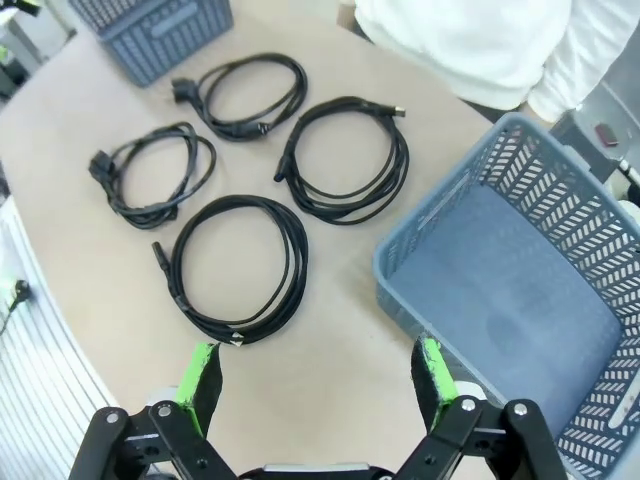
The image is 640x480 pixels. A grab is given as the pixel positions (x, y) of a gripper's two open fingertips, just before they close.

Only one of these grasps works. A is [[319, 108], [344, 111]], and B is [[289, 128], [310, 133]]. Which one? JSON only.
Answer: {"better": "B", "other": "too_narrow"}

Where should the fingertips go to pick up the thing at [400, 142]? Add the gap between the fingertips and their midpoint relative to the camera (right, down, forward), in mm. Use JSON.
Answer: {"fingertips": [[380, 152], [415, 153]], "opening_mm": 44, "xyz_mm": [95, -116, 426]}

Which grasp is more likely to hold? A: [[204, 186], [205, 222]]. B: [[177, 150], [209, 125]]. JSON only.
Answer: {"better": "B", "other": "finger_hits_object"}

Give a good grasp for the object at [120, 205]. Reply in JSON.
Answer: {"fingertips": [[109, 221], [137, 197]]}

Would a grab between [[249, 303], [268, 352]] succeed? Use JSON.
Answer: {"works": true}

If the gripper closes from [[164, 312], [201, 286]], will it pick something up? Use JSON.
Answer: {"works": true}

